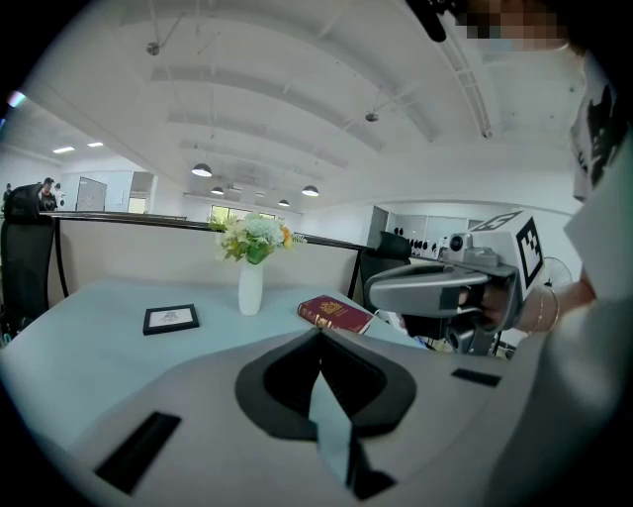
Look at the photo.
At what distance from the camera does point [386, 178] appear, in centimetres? Somewhere near 338.1 cm.
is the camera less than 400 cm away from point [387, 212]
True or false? false
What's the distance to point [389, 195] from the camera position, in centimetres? 338.0 cm.
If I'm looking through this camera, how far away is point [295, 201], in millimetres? Looks like 5928 mm.
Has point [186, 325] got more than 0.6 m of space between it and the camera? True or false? false
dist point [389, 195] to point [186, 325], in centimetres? Estimated: 411.9 cm.
